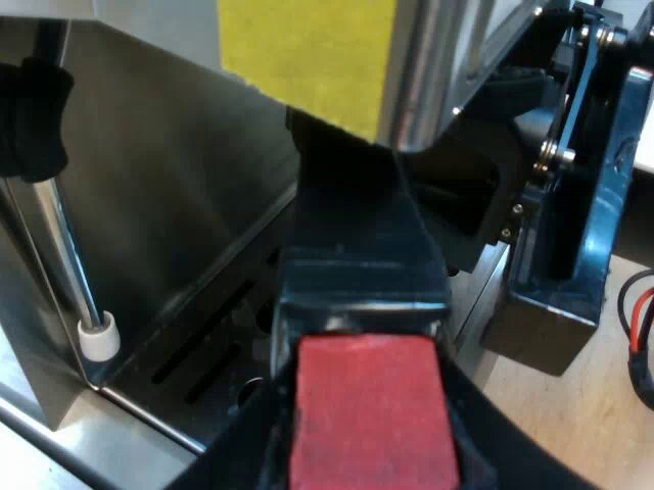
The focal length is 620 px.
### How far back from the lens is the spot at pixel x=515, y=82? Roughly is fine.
159 mm

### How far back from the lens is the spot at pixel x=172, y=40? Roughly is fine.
94 mm

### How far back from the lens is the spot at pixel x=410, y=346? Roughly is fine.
84 mm

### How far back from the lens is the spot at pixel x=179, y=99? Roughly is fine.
215 mm

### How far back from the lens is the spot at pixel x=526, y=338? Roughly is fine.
152 mm

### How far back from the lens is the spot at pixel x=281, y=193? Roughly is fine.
325 mm

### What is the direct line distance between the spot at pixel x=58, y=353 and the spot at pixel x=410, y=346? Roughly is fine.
176 mm

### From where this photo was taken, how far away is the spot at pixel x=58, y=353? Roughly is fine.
221 mm

